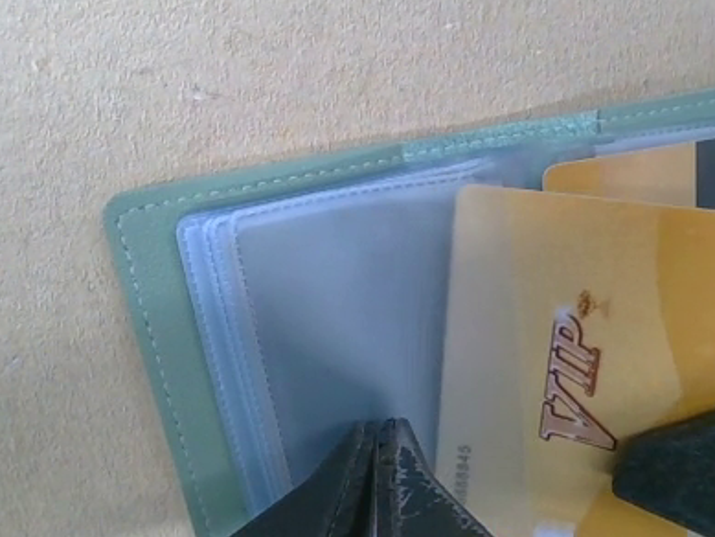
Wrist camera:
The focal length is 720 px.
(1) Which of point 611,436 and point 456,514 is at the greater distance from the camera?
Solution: point 611,436
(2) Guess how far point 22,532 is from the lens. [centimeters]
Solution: approx. 15.0 centimetres
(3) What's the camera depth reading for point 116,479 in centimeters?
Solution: approx. 15.2 centimetres
